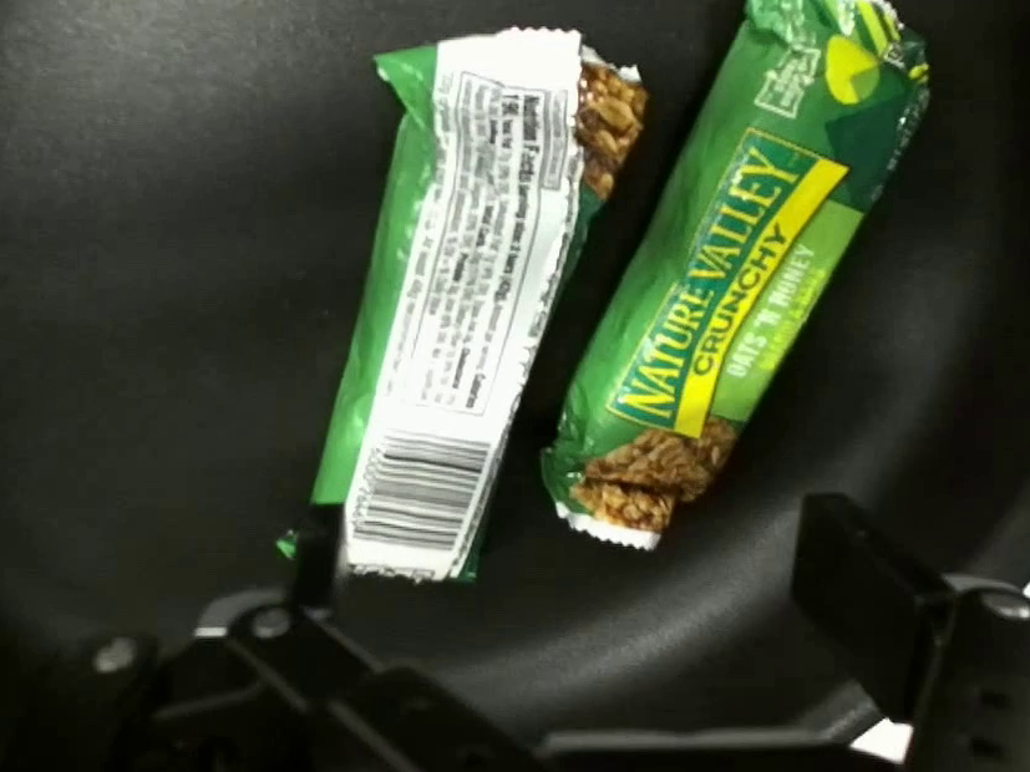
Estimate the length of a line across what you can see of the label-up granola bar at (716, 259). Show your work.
True span ≈ 4.1 cm
Endpoints: (648, 228), (814, 304)
Span in the image = sqrt((814 - 648)^2 + (304 - 228)^2) = 183 px
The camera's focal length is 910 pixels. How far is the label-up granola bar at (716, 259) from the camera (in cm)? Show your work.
Distance = focal length * true span / span in the image = 910 * 4.1 / 183 = 20.4 cm
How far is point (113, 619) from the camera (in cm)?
22.3
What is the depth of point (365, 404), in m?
0.197
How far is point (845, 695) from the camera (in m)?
0.225
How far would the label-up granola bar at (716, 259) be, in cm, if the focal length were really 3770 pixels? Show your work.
Distance = focal length * true span / span in the image = 3770 * 4.1 / 183 = 84.5 cm
